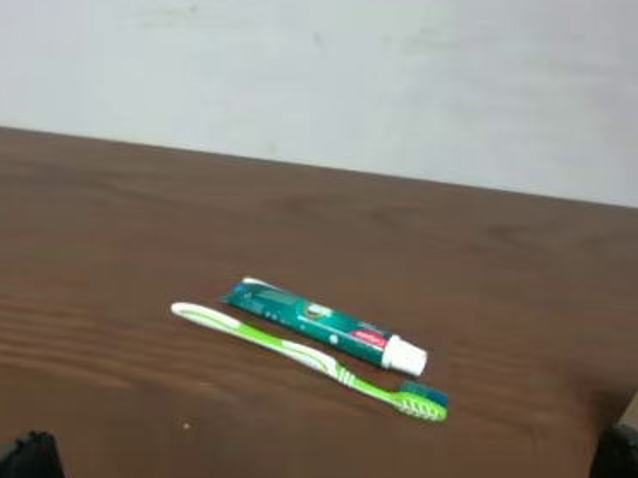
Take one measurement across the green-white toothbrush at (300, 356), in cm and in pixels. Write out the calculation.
True size ≈ 18.4 cm
Opposite edges: (173, 309), (446, 411)
Size in the image = √((446 − 173)² + (411 − 309)²) = 291 px
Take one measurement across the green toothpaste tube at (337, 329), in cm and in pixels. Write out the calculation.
True size ≈ 13.9 cm
Opposite edges: (236, 287), (423, 365)
Size in the image = √((423 − 236)² + (365 − 287)²) = 203 px
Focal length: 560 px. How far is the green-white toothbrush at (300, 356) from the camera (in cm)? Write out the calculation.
Distance from the camera = focal length × true size ÷ size in the image = 560 × 18.4 ÷ 291 = 35.4 cm
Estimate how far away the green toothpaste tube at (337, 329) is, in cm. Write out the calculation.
Distance from the camera = focal length × true size ÷ size in the image = 560 × 13.9 ÷ 203 = 38.3 cm
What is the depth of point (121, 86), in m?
0.585
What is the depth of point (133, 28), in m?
0.555
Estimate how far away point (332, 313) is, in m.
0.367
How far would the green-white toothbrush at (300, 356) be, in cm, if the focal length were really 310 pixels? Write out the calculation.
Distance from the camera = focal length × true size ÷ size in the image = 310 × 18.4 ÷ 291 = 19.6 cm
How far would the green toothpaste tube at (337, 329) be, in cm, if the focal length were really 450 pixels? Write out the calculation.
Distance from the camera = focal length × true size ÷ size in the image = 450 × 13.9 ÷ 203 = 30.8 cm
